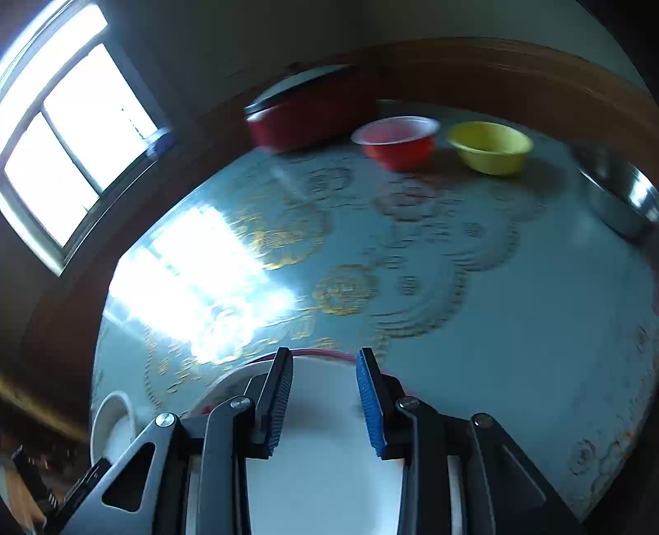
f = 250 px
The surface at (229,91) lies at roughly 926 mm from the camera.
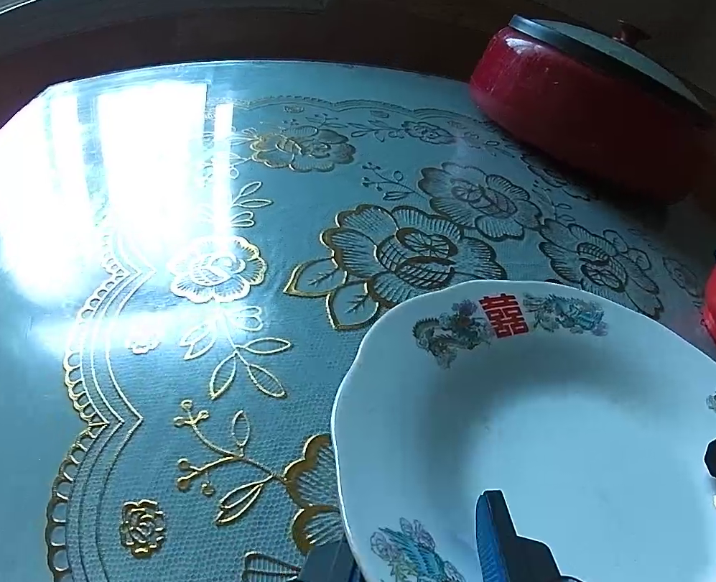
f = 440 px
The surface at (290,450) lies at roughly 167 mm from the camera.
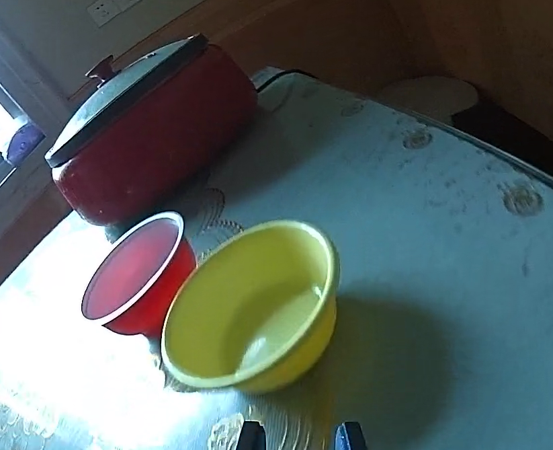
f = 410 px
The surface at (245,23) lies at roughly 1275 mm from the camera.
